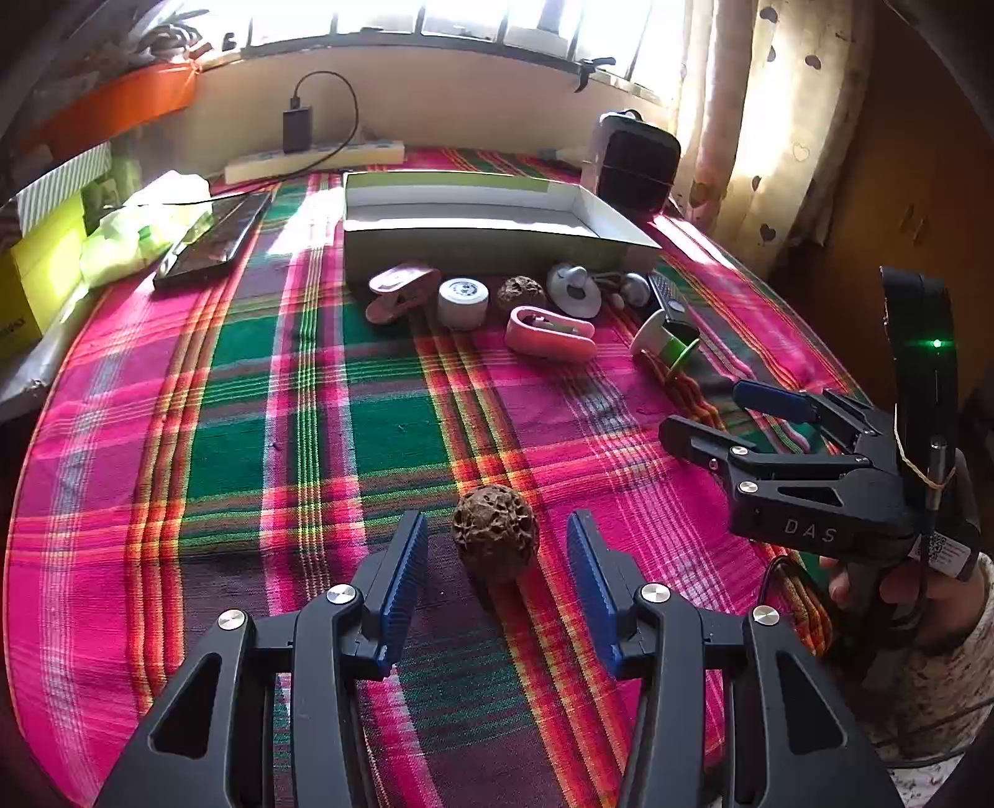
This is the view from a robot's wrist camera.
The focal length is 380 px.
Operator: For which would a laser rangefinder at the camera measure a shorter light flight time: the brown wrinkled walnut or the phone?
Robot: the brown wrinkled walnut
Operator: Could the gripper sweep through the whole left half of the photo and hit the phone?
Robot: yes
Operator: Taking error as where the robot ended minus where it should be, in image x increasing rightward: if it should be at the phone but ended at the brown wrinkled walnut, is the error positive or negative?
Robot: positive
